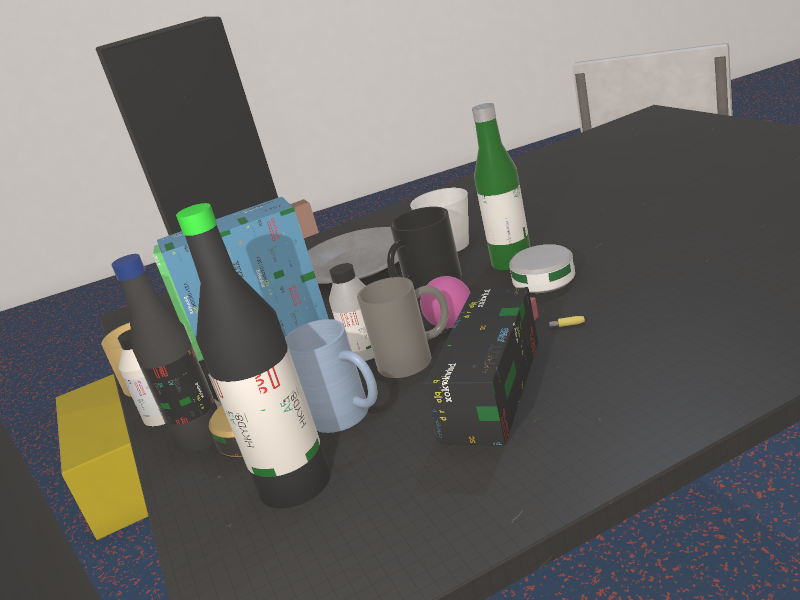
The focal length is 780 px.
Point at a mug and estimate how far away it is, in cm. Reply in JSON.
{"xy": [331, 375], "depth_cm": 83.2}
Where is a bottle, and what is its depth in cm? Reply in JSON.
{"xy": [166, 359], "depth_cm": 84.1}
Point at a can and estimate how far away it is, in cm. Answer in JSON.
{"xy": [542, 268], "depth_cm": 102.0}
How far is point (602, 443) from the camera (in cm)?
74.1
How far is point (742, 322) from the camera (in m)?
0.865
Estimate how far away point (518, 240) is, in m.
1.103
